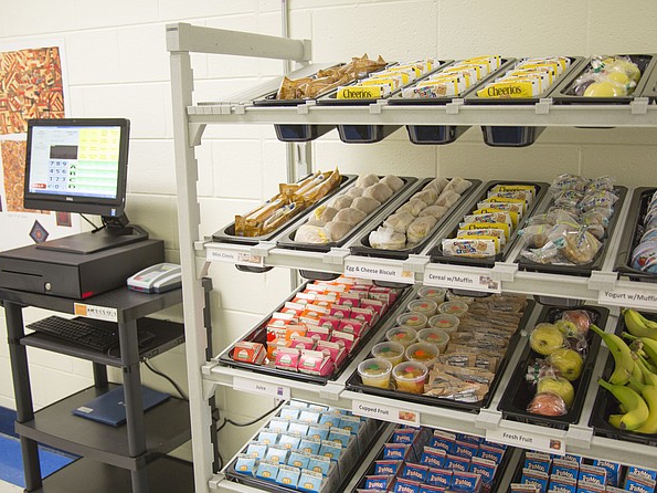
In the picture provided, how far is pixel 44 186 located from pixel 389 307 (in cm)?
165

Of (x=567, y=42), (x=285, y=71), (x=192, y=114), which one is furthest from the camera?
(x=285, y=71)

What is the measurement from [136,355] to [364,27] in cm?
140

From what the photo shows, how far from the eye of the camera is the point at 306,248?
170cm

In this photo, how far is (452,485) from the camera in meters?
1.79

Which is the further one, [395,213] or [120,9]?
[120,9]

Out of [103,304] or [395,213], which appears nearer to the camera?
[395,213]

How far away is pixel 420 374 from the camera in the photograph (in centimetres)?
171

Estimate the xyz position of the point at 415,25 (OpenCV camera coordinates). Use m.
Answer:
(0.29, -0.73, 2.29)

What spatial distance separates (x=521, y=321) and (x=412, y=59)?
960 mm

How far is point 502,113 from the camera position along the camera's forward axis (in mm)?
1416

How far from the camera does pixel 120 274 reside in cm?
265

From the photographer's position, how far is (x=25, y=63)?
10.6 feet

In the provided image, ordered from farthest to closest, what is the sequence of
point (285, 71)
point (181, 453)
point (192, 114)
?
1. point (181, 453)
2. point (285, 71)
3. point (192, 114)

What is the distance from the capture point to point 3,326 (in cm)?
367

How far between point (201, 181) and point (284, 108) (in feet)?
4.28

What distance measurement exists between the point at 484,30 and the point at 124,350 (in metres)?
1.60

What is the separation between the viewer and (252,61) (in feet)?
8.64

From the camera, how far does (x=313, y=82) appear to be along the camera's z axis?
1.81 metres

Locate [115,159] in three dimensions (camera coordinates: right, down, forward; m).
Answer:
(-0.83, -0.34, 2.68)

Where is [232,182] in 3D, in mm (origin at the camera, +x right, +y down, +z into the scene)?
(-390, -258, 2791)

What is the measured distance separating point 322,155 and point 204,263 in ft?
2.85
